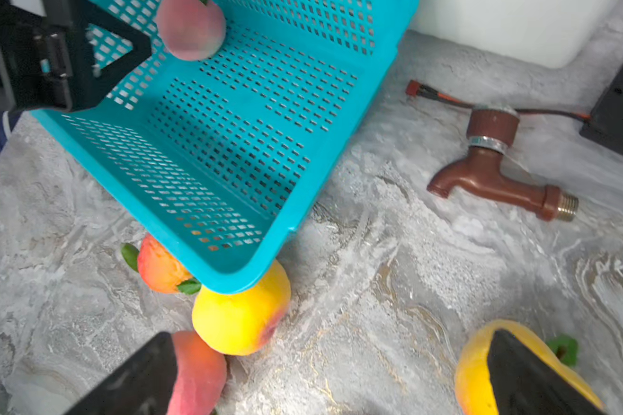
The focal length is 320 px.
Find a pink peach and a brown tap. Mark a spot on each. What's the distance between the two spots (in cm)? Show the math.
Pink peach: at (190, 23), depth ≈ 37.1 cm
Brown tap: at (499, 177), depth ≈ 25.9 cm
Offset across the image ≈ 34.4 cm
Depth offset = 37.1 − 25.9 = 11.2 cm
Straight-line distance = √(offset across the image² + depth offset²) = √(34.4² + 11.2²) = 36.2 cm
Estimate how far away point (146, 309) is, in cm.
35.1
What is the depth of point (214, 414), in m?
0.28
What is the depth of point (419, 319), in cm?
26.9
